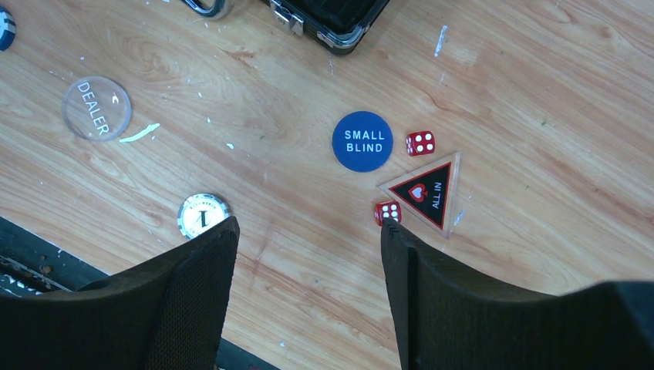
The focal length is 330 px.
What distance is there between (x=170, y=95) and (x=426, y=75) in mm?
203

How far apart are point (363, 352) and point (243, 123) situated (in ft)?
0.682

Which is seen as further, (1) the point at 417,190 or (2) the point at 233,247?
(1) the point at 417,190

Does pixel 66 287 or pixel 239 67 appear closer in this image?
pixel 239 67

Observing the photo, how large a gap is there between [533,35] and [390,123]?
0.450 feet

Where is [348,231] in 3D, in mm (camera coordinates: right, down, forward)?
(19, 39, 265)

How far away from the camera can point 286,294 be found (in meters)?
0.265

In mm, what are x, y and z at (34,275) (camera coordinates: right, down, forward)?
(-244, 78, 277)

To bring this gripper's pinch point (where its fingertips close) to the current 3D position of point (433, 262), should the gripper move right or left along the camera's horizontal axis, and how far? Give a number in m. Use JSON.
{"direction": "right", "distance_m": 0.036}

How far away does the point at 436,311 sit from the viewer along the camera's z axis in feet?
0.254

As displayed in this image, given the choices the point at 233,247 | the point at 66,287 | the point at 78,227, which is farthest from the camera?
the point at 66,287

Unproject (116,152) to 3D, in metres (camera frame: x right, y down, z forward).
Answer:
(-0.163, -0.024, 0.258)

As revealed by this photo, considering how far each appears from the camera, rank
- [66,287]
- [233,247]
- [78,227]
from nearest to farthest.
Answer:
[233,247] → [78,227] → [66,287]

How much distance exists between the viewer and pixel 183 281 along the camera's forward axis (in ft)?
0.292

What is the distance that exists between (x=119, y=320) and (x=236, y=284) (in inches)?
8.34

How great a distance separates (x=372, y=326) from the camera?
0.268 meters

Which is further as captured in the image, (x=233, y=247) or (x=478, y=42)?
(x=478, y=42)

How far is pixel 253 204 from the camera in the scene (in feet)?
0.861

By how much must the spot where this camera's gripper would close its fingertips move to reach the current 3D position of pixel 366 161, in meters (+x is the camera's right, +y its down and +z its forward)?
(0.039, -0.036, 0.112)

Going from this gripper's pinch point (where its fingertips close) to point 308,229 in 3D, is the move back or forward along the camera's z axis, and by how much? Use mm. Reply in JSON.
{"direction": "forward", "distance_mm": 115}

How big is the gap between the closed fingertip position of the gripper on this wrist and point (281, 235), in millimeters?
120

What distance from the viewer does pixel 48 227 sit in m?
0.258

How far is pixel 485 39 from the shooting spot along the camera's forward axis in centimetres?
26.5

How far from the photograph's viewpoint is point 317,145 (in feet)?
0.863

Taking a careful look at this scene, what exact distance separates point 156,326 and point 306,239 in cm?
19.2

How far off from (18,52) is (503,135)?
0.386 meters

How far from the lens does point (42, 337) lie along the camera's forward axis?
0.159ft
